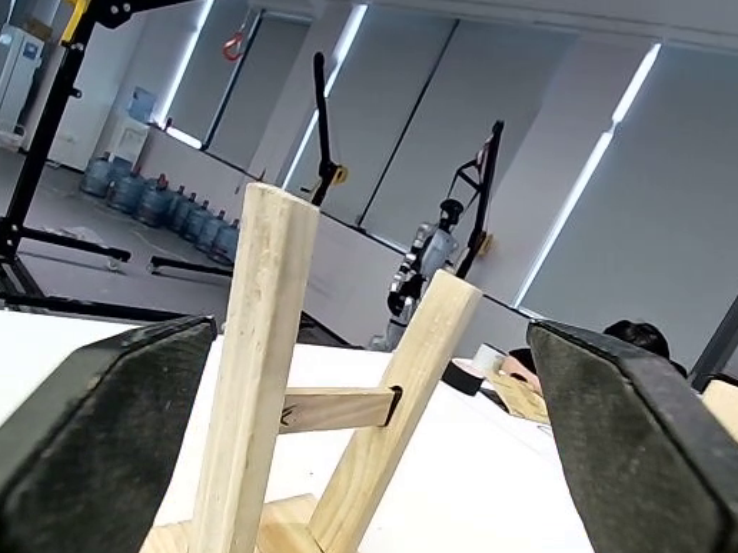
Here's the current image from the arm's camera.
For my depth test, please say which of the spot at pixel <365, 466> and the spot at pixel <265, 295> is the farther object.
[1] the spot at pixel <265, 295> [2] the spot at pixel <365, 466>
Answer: [2]
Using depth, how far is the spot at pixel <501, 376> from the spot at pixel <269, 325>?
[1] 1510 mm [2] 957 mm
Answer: [2]
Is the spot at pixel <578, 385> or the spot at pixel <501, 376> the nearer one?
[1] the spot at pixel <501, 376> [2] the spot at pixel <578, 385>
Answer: [2]
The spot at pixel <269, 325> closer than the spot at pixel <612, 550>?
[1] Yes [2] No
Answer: [2]
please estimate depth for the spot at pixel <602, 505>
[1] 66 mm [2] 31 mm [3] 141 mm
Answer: [1]
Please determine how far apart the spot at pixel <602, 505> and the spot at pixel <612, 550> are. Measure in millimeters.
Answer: 6 mm
